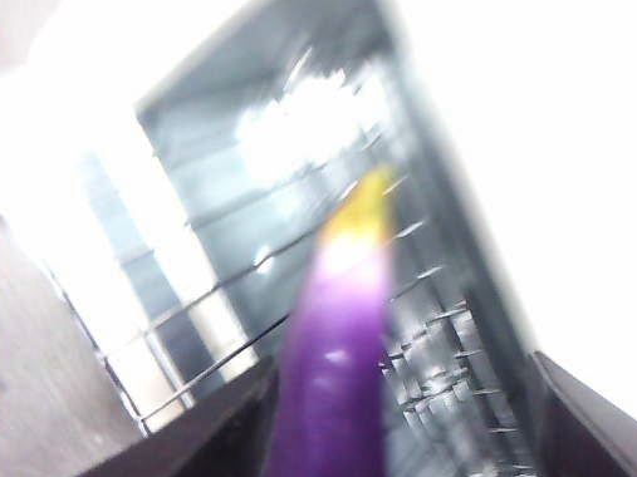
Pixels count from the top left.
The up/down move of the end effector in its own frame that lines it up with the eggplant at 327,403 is 1.6 inches down.
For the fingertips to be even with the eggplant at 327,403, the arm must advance 1.6 inches.
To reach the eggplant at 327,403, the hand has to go left.
